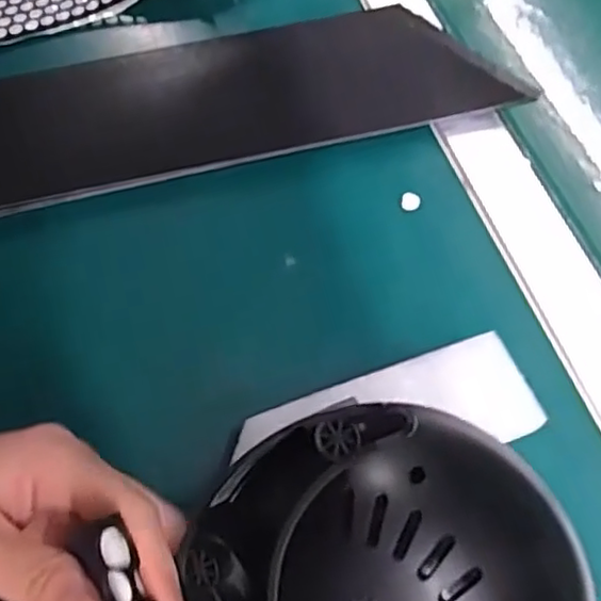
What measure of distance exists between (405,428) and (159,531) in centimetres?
7.8

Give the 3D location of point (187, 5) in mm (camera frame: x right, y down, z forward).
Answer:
(-83, -218, 440)

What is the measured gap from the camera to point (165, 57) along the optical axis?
404mm

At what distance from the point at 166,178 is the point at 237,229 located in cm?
5.3

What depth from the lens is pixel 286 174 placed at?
1.271ft

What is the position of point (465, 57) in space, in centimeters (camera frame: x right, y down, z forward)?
(10.5, -16.4, 43.1)

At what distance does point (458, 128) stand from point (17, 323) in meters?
0.300

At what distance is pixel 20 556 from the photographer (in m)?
0.190

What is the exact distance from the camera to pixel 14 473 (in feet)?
0.656

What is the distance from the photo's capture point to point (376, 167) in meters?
0.394

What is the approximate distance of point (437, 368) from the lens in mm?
317

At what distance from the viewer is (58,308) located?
1.231 ft

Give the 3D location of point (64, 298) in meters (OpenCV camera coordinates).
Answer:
(-0.143, -0.003, 0.375)

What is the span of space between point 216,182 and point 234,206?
0.059 feet

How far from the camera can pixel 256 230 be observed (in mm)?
383

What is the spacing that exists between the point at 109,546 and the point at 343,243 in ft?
0.792

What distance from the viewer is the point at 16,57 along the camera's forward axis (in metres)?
0.401

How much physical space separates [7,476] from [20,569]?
1.05 inches
